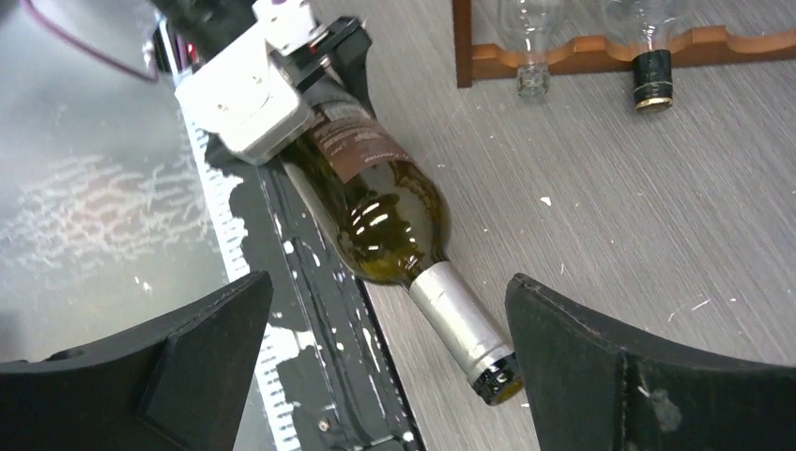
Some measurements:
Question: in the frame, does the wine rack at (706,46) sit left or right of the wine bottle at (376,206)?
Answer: Right

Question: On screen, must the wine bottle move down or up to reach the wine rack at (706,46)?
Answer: Up

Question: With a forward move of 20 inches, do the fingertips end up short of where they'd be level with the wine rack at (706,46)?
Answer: No

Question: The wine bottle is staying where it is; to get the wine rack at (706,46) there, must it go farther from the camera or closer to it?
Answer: Closer

